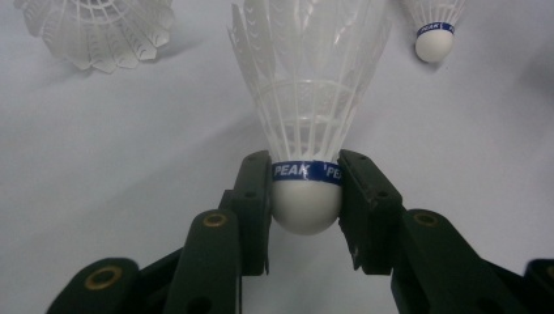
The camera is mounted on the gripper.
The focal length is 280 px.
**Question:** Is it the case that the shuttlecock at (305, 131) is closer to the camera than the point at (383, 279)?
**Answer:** yes

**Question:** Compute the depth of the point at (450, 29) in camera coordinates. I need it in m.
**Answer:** 0.205 m

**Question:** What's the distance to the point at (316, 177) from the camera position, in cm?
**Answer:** 7.6 cm

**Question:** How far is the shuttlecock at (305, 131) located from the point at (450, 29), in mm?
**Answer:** 196 mm

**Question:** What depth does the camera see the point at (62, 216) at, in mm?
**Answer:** 117 mm

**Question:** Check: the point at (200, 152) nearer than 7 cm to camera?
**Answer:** no

